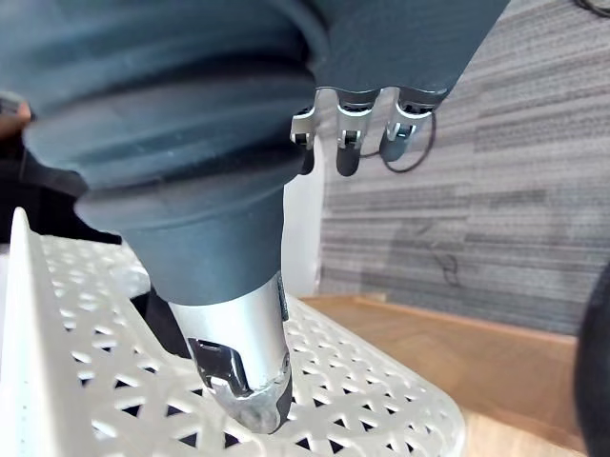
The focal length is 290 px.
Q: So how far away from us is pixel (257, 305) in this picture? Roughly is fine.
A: about 7 cm
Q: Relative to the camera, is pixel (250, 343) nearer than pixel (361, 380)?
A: yes
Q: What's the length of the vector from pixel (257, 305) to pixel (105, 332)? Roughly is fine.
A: about 11 cm
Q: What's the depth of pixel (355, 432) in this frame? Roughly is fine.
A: about 13 cm
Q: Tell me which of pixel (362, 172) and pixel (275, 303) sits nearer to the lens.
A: pixel (275, 303)
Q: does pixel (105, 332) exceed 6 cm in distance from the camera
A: yes
